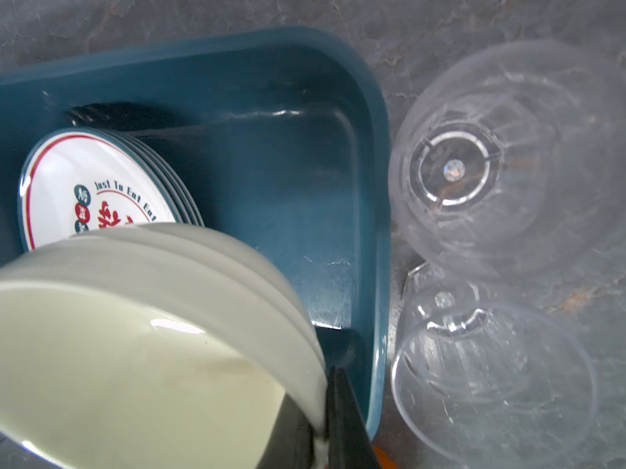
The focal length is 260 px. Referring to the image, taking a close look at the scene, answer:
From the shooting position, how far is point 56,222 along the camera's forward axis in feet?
0.834

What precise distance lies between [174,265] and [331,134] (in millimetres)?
152

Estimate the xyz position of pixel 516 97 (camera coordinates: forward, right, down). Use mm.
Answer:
(163, 128, -81)

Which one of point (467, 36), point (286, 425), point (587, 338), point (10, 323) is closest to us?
point (286, 425)

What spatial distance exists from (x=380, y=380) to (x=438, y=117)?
162 mm

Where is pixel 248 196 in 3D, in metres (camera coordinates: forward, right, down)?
(0.224, -0.055, -0.030)

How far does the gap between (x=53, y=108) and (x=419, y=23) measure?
0.961 feet

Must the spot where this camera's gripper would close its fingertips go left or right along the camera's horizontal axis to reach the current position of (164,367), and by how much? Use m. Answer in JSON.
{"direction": "left", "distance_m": 0.071}

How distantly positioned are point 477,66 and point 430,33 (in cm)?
3.6

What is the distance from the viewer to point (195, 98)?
199 mm

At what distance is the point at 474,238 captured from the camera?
0.617 ft

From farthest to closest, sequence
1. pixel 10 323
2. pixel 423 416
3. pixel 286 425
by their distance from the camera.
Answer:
1. pixel 423 416
2. pixel 10 323
3. pixel 286 425

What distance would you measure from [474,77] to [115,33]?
0.950ft

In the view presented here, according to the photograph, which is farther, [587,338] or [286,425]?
[587,338]

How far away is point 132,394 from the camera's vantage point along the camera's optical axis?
118 mm

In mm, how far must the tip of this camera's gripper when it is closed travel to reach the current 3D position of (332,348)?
147

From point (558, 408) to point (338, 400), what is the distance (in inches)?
9.18

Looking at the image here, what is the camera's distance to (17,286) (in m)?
0.068

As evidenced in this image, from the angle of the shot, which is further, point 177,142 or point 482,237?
point 177,142

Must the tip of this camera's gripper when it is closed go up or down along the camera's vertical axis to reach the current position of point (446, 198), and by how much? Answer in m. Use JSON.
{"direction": "up", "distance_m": 0.074}

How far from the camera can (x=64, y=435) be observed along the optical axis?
0.103m

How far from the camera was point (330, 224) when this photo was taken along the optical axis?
0.209 m

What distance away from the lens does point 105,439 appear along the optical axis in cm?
10.8

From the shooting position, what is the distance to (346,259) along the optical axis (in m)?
0.211

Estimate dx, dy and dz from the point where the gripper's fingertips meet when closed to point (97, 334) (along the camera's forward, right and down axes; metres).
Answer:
(0.016, -0.090, -0.011)

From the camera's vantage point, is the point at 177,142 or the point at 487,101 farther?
the point at 177,142

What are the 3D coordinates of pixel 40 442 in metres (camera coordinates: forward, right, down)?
(0.100, -0.102, 0.073)
